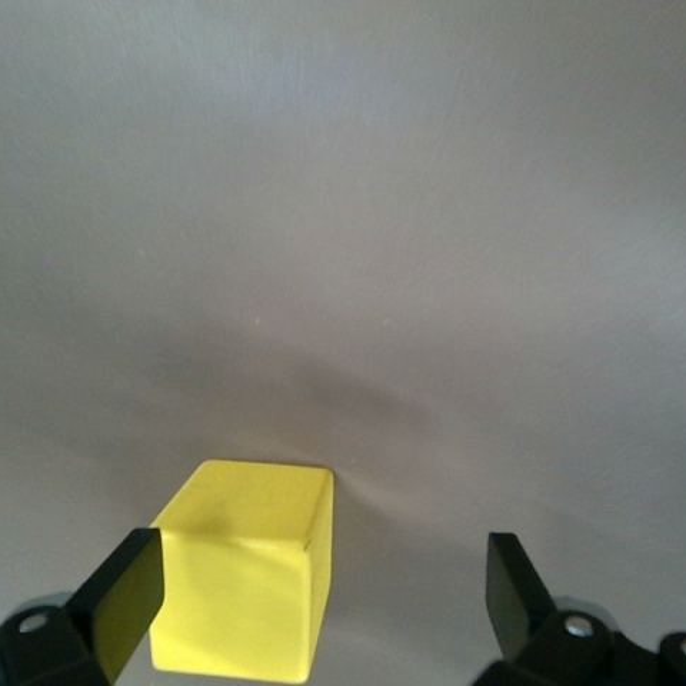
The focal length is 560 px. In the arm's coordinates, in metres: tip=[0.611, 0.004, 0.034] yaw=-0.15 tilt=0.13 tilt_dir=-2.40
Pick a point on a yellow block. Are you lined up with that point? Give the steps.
Yellow block: pixel (246, 525)
Where the gripper would land: (337, 515)
Offset right in the image ~ -0.023 m
Offset up in the image ~ 0.008 m
Image right, in the arm's axes = (cos(yaw), sin(yaw)) = (cos(-0.15), sin(-0.15)) = (0.989, -0.149)
Image up, in the arm's axes = (-sin(yaw), cos(yaw)) = (0.149, 0.989)
Move = offset right * image right + offset up * image up = -0.023 * (0.989, -0.149) + 0.008 * (0.149, 0.989) = (-0.022, 0.011) m
Target = tip + move = (0.611, 0.004) + (-0.022, 0.011) = (0.589, 0.015) m
Distance to move = sqrt((-0.022)**2 + 0.011**2) = 0.025 m
Lined up (within 0.02 m)? 0.025 >= 0.02, so no
